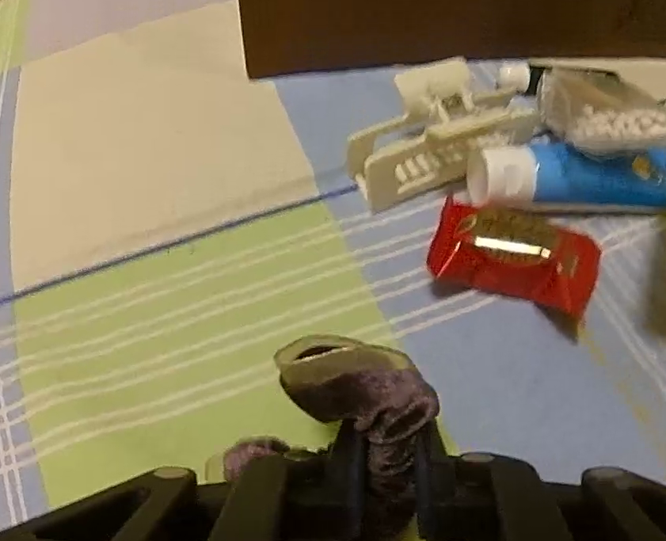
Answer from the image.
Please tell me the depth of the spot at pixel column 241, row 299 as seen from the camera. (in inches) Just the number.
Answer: 9.1
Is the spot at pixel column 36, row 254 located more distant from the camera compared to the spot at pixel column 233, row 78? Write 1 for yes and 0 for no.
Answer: 0
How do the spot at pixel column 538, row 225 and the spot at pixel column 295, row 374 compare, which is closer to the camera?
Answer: spot at pixel column 295, row 374
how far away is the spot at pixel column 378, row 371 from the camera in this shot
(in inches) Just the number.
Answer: 4.7
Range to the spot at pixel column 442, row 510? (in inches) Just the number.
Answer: 3.6
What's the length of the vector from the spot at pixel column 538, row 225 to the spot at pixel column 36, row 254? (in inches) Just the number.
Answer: 8.6
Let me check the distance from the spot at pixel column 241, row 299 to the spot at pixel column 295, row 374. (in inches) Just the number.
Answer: 4.5
